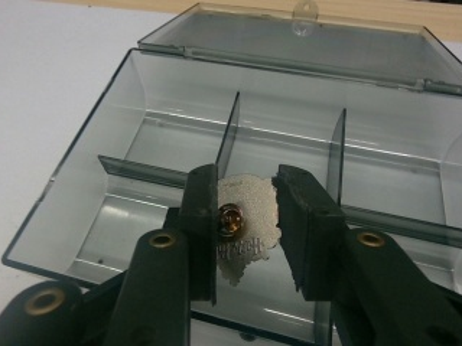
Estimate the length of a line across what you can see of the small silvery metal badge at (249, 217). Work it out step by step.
Actual size ≈ 2.6 cm
Opposite edges: (248, 263), (250, 175)
Size in pixels = √((250 − 248)² + (263 − 175)²) = 88 px
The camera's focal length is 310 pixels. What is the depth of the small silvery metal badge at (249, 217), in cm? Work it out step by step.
Distance from the camera = focal length × actual size ÷ size in pixels = 310 × 2.6 ÷ 88 = 9.2 cm
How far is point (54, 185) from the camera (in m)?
0.129
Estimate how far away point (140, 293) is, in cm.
5.5
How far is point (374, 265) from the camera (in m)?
0.061
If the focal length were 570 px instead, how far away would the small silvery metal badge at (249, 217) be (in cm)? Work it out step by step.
Distance from the camera = focal length × actual size ÷ size in pixels = 570 × 2.6 ÷ 88 = 16.8 cm
